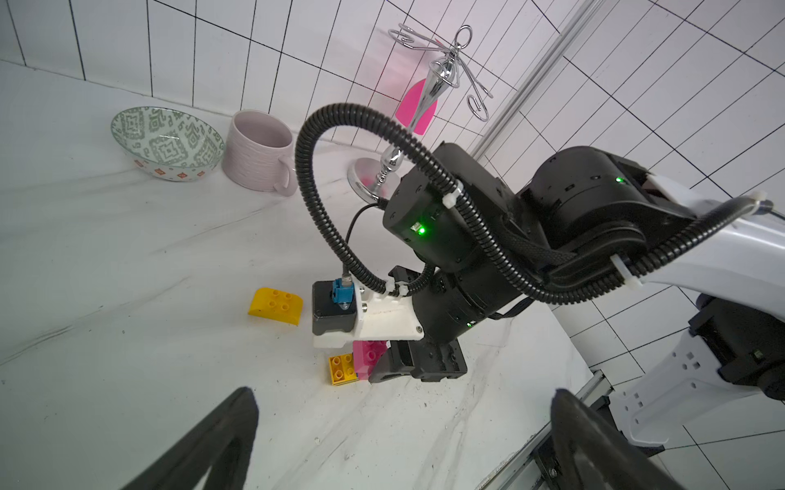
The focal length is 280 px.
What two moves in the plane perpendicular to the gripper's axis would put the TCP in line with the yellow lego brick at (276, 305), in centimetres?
16.8 cm to the left and 13.8 cm down
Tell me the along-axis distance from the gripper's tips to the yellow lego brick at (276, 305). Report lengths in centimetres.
22.4 cm
